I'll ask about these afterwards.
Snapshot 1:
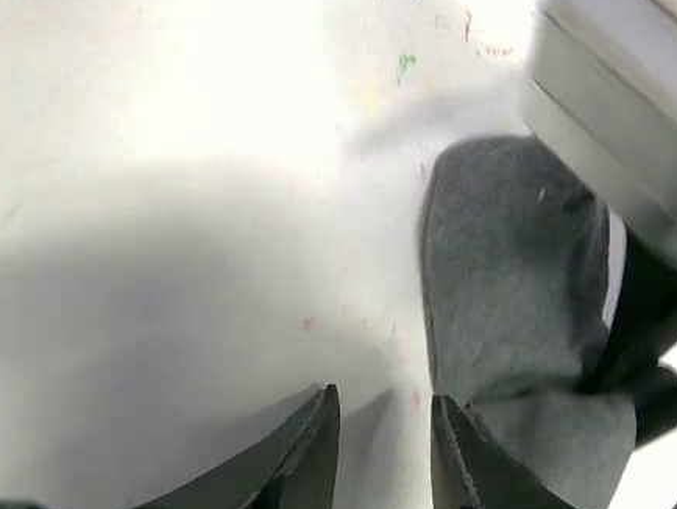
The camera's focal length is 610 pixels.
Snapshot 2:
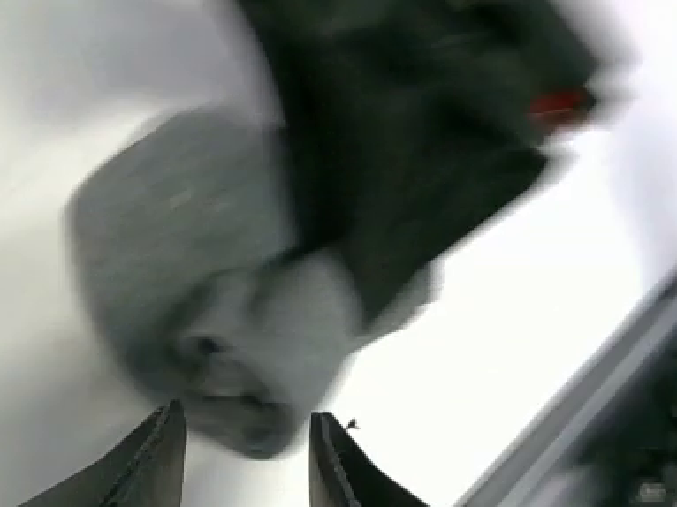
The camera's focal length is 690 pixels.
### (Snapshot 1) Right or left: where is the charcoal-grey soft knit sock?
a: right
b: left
a

